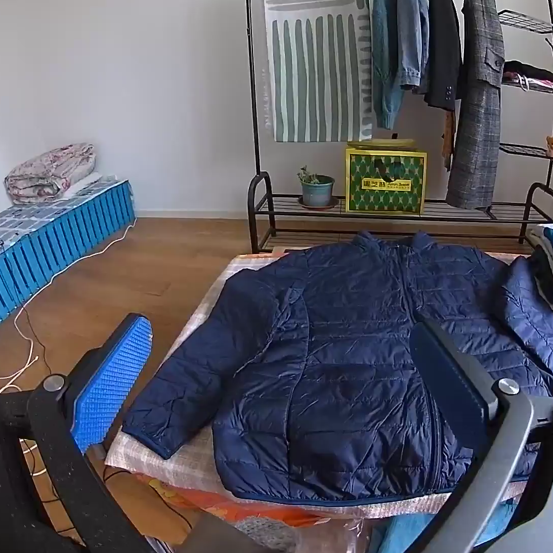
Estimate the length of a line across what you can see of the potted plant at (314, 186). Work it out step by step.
Real span ≈ 15.2 cm
Opposite edges: (311, 206), (316, 173)
Apparent span = √((316 - 311)² + (206 - 173)²) = 33 px
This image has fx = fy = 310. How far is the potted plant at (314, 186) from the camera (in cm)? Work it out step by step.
Depth = focal length · real span / apparent span = 310 · 15.2 / 33 = 142.8 cm
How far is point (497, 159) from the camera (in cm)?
101.2
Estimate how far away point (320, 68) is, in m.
1.151
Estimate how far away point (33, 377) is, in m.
0.800
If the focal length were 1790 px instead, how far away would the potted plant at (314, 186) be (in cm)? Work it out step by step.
Depth = focal length · real span / apparent span = 1790 · 15.2 / 33 = 824.5 cm
